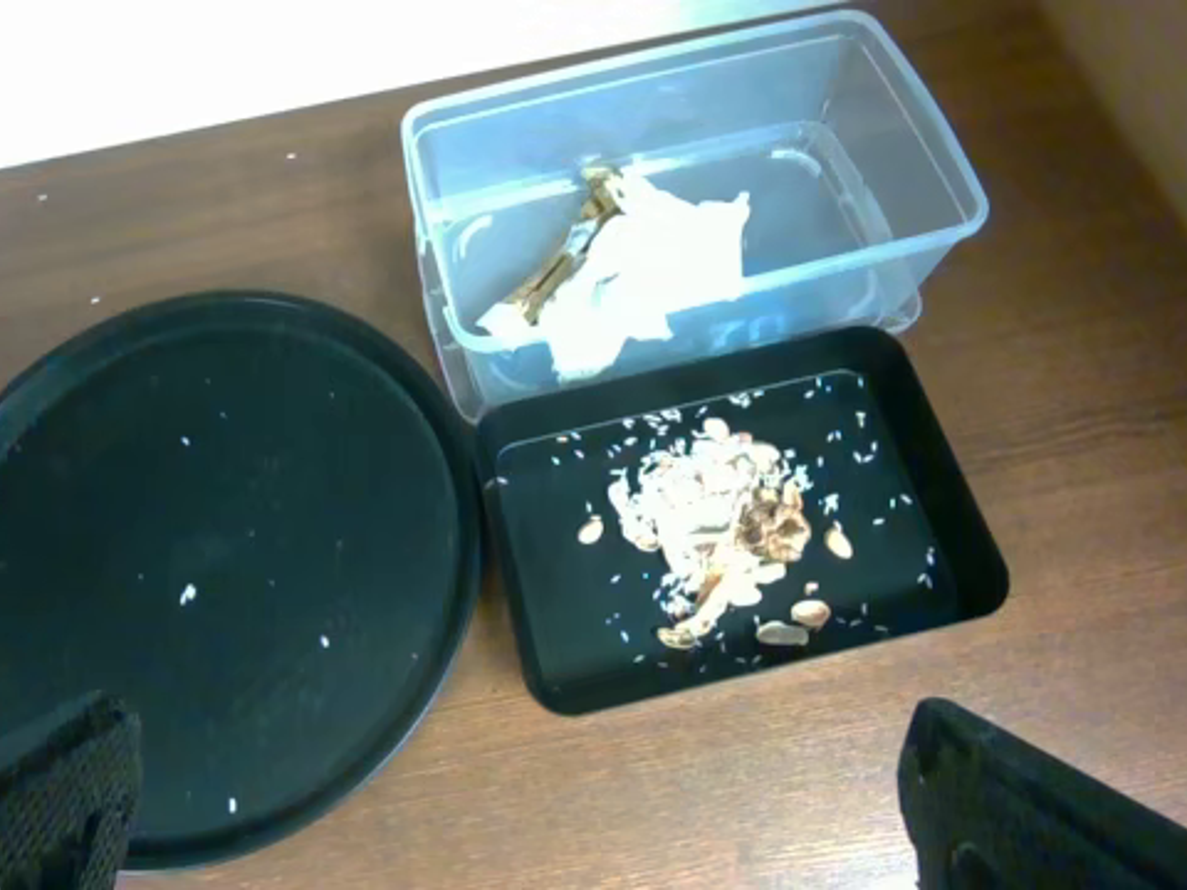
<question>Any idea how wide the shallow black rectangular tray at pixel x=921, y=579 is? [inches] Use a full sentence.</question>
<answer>The shallow black rectangular tray at pixel x=921, y=579 is approximately 7.4in in width.</answer>
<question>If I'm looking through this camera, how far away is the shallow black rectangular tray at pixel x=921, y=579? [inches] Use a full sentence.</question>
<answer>From the viewpoint of this photo, the shallow black rectangular tray at pixel x=921, y=579 is 18.5in away.</answer>
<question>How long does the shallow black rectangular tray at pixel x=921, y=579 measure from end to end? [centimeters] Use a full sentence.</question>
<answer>Tip to tip, the shallow black rectangular tray at pixel x=921, y=579 measures about 27.3cm.</answer>
